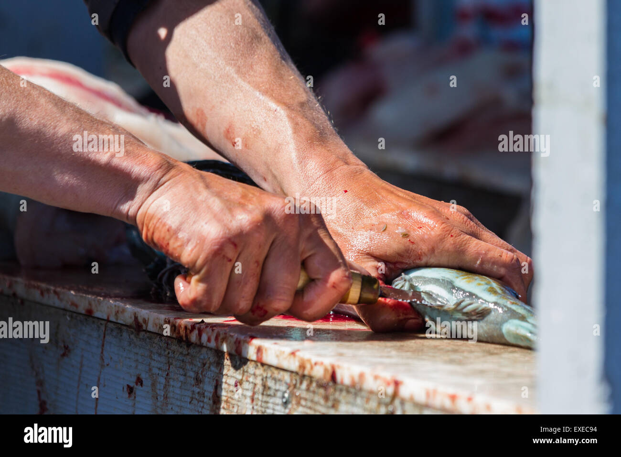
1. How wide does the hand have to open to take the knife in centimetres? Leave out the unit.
2.0
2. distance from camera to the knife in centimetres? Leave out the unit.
76.0
